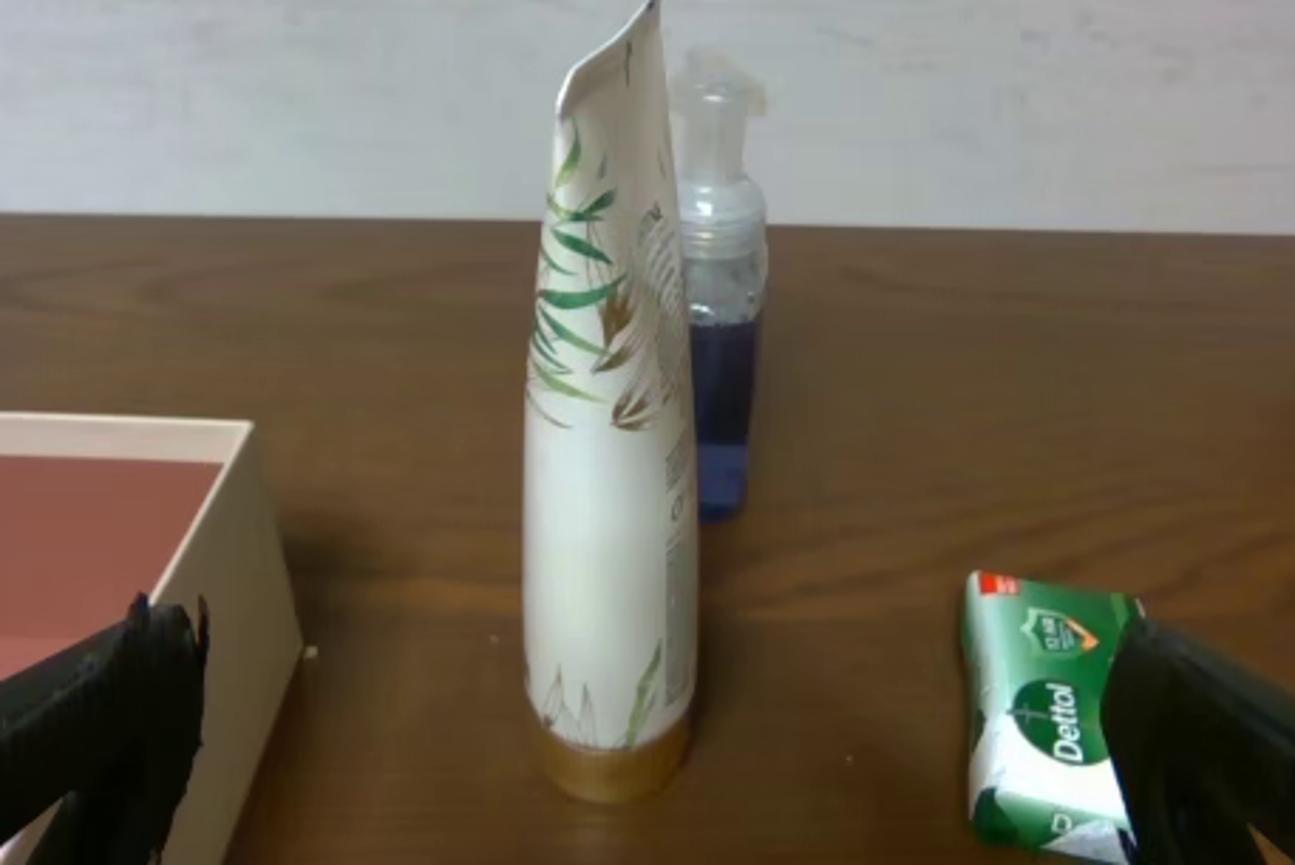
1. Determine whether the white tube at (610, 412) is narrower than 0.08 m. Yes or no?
Yes.
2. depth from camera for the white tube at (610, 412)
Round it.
About 20 cm.
